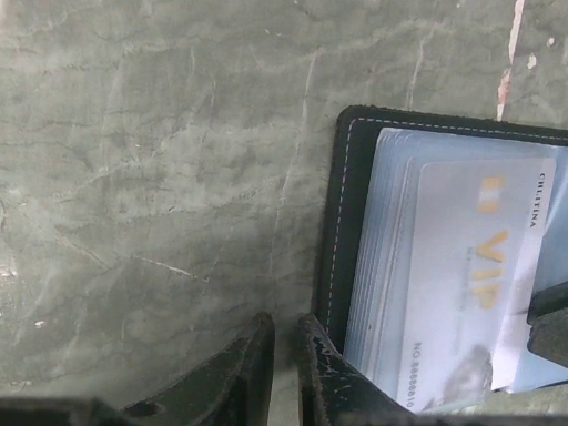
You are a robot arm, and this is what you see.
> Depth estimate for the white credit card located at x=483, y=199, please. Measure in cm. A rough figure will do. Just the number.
15
